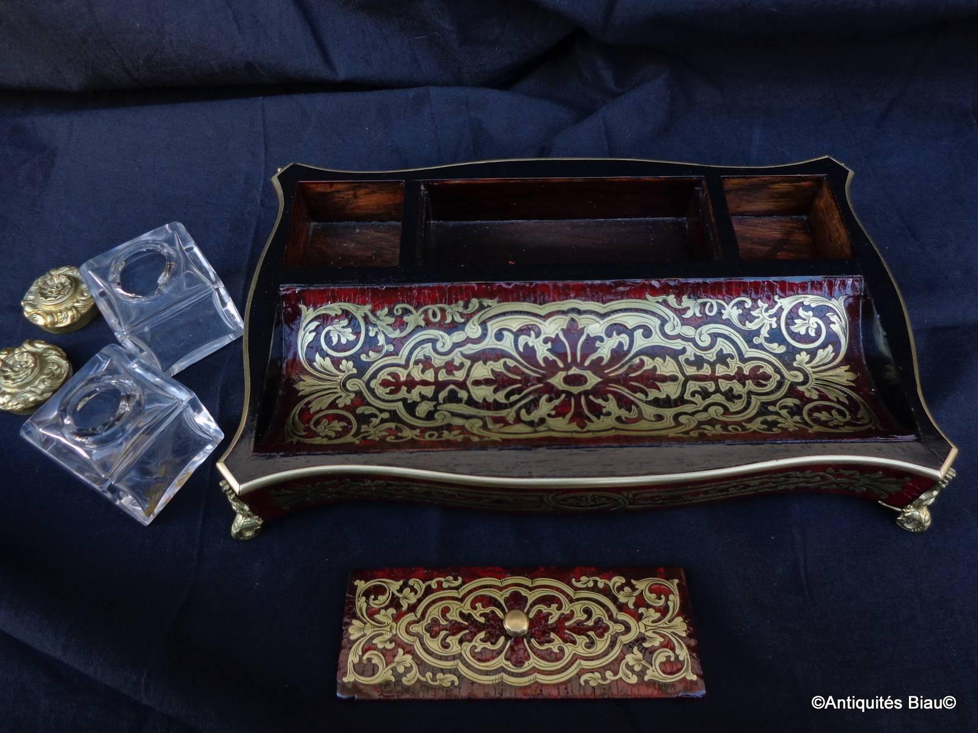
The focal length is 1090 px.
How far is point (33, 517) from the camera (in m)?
0.539
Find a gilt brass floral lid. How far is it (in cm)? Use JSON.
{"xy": [58, 301], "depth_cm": 59.4}
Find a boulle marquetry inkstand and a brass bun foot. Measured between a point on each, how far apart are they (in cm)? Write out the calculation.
Boulle marquetry inkstand: at (576, 345), depth ≈ 54.7 cm
Brass bun foot: at (922, 507), depth ≈ 51.6 cm
Gap across the image ≈ 17.8 cm
Depth gap = 54.7 − 51.6 = 3.1 cm
Total distance = √(gap across the image² + depth gap²) = √(17.8² + 3.1²) = 18.1 cm
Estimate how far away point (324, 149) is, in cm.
68.5
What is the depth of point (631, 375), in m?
0.546
